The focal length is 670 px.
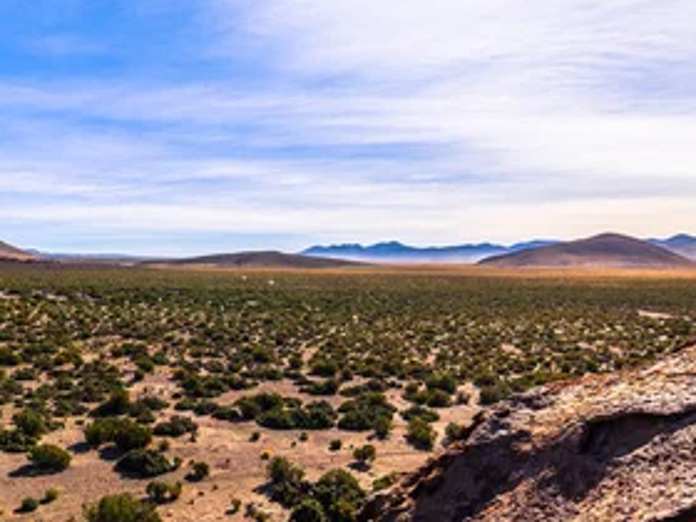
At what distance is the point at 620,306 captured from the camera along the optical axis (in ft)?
239

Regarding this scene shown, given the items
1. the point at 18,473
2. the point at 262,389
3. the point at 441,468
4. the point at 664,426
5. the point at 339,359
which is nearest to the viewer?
the point at 664,426

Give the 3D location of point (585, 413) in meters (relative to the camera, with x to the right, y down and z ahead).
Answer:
(2.02, 1.39, 6.55)

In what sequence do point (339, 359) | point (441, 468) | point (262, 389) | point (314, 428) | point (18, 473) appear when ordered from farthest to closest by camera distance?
point (339, 359) > point (262, 389) > point (314, 428) > point (18, 473) > point (441, 468)

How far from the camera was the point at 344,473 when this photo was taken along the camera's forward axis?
55.2 feet

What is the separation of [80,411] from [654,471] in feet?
63.8

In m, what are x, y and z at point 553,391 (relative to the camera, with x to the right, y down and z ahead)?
(2.02, 1.38, 7.56)

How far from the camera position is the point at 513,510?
6.10 metres

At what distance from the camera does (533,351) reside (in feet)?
129

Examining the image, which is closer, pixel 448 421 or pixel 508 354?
pixel 448 421

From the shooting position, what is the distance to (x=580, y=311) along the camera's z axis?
213 ft

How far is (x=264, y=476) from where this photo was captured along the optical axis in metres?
16.9

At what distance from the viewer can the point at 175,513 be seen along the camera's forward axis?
13974 millimetres

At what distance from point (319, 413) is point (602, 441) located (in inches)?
673

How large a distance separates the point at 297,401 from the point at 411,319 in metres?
29.9

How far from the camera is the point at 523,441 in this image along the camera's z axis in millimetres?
6830

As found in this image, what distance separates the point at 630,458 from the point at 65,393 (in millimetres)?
21471

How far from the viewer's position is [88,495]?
14406 millimetres

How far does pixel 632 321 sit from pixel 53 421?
48.1 m

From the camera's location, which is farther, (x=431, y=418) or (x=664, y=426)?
(x=431, y=418)

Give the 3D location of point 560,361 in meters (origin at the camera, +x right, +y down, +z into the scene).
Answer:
(9.84, 5.06, 35.67)

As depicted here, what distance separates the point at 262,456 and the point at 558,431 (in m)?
13.0

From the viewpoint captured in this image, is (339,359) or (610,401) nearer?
(610,401)
